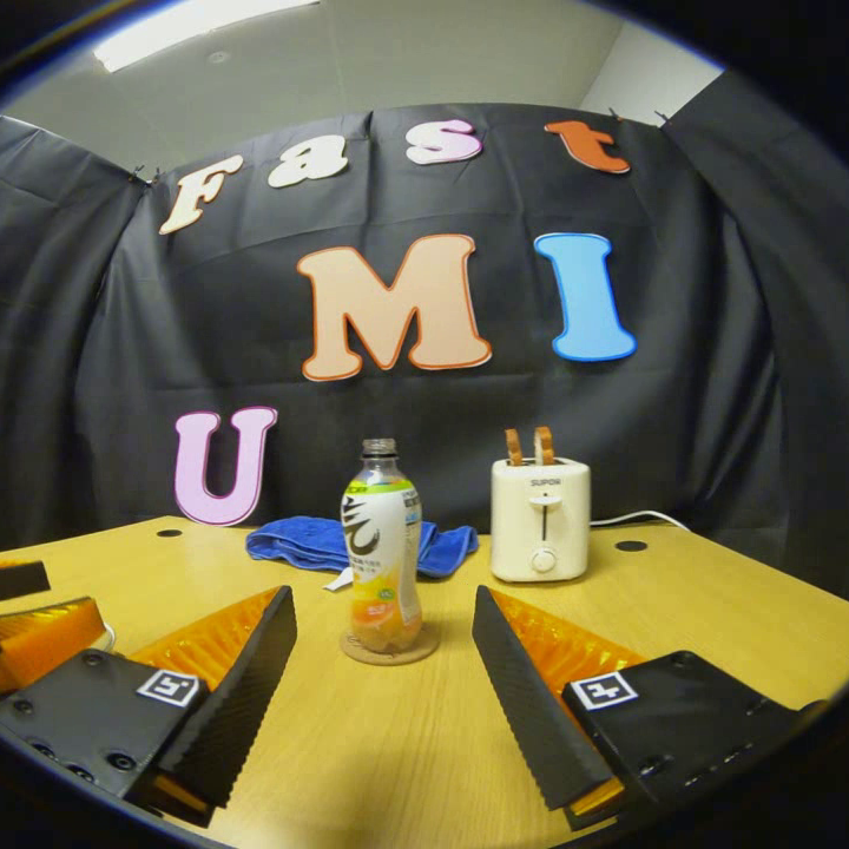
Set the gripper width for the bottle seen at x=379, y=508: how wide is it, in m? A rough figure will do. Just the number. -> 0.06
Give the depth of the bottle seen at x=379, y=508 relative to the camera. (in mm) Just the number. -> 273
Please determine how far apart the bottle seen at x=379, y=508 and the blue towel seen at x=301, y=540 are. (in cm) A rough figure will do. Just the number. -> 35
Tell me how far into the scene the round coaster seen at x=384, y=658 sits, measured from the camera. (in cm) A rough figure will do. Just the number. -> 29
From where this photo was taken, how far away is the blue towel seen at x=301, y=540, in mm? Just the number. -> 571
